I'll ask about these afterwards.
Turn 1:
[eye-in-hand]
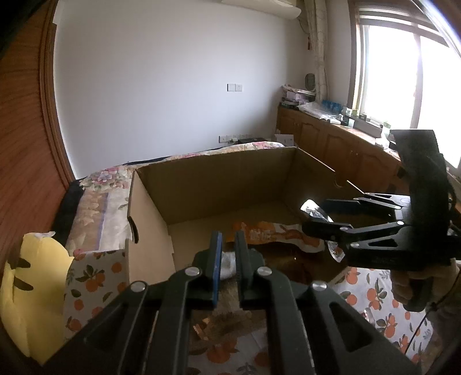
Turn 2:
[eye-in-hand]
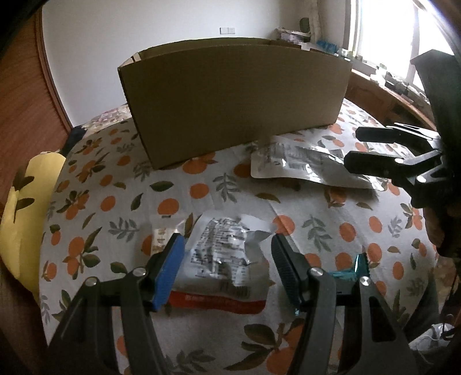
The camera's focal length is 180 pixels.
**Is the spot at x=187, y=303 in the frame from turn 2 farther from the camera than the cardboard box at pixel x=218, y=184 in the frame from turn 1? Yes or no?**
No

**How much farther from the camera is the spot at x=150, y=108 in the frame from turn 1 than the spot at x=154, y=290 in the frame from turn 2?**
1440 millimeters

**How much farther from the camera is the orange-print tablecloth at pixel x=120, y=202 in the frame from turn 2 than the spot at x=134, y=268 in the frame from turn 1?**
43 millimeters

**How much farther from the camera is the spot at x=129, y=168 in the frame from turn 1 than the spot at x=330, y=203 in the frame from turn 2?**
825 millimeters

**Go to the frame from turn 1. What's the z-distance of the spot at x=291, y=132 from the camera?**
1882 millimeters

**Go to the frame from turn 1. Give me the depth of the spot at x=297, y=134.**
1803 millimeters

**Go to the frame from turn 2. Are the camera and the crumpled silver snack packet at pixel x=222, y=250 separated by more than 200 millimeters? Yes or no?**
No

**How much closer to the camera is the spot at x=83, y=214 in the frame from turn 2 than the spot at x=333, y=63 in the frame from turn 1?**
1170 millimeters

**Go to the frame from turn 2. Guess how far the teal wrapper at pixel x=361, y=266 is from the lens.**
96 millimeters

